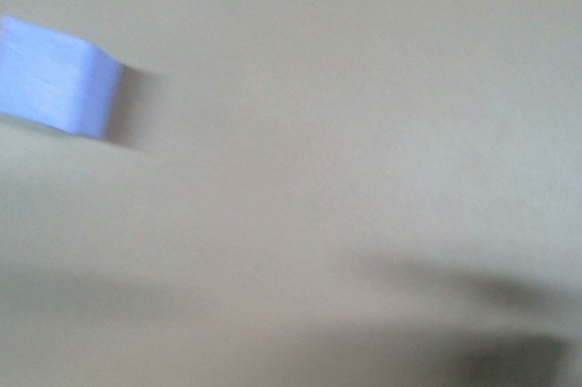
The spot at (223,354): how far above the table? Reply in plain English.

The spot at (223,354) is 0 millimeters above the table.

